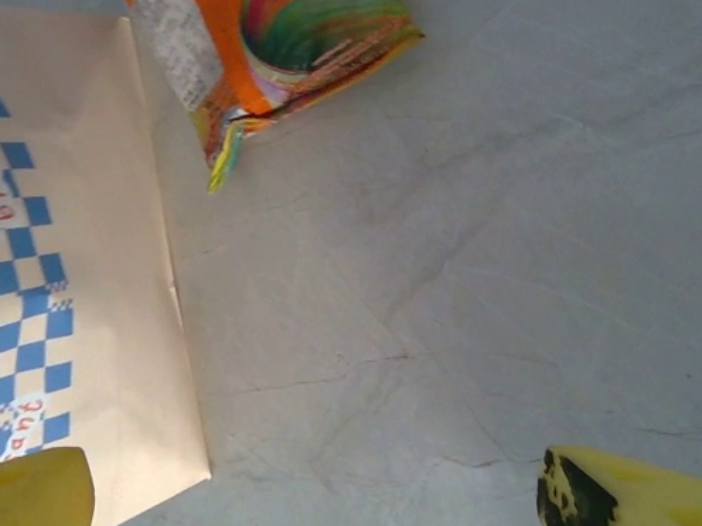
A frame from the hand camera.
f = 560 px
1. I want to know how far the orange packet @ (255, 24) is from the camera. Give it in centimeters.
It's about 20.8 cm away.
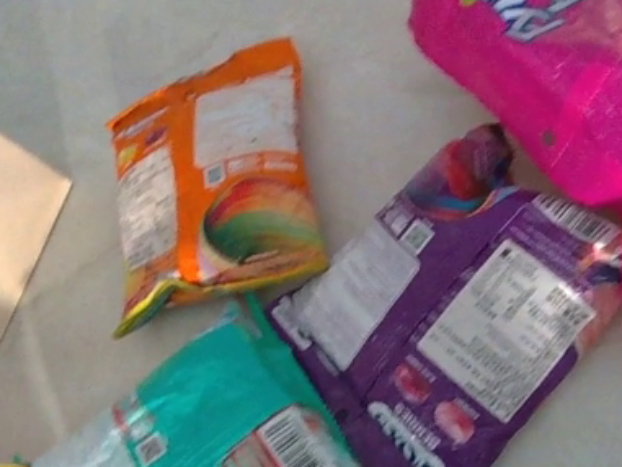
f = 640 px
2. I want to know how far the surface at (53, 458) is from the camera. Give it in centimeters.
It's about 31.0 cm away.
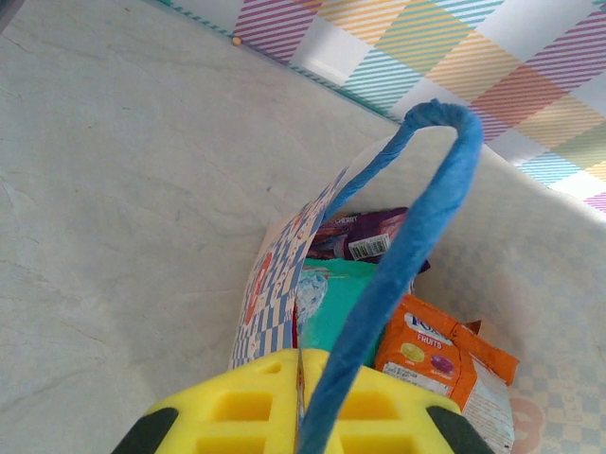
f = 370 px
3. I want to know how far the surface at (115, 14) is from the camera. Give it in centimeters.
It's about 44.0 cm away.
